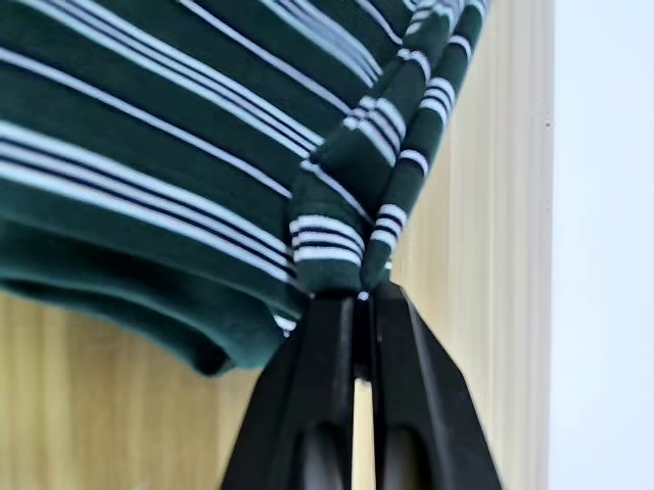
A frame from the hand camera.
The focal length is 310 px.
Say which is nearer to the lens: the surface at 408,58 or the surface at 8,277.
surface at 8,277
Say the depth of the surface at 223,108. I need it in cm. No need to be exact. Leave out the unit.
11
Along the viewing direction, how far away is the surface at 84,115? I need it in cm. No need to be exact. Leave out the unit.
8
